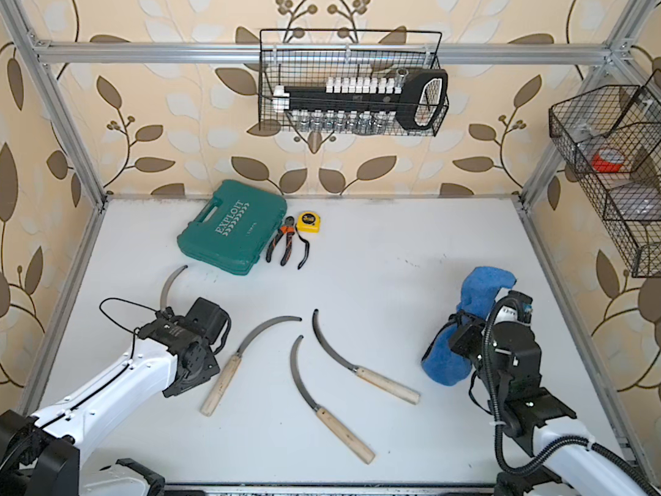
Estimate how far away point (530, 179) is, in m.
1.199
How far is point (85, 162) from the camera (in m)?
1.163
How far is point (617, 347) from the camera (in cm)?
94.5
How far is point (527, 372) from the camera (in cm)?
63.8
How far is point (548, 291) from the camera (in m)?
1.048
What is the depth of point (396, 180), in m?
1.209
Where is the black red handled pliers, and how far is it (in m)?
(288, 229), 1.144 m
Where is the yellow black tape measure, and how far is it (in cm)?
(309, 221), 115.5 cm
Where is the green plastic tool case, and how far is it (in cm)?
(237, 229), 109.3 cm
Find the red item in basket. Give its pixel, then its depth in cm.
(599, 164), 82.5 cm
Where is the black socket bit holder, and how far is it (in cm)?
(415, 99), 85.0 cm
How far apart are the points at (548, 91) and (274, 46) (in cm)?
62.3
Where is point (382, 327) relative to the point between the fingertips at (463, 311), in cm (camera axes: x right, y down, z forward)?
-13.1, 5.0, 10.1
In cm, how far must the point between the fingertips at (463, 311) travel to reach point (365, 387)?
24.0
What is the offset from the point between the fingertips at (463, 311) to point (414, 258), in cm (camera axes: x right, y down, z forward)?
-2.2, -9.5, 24.5
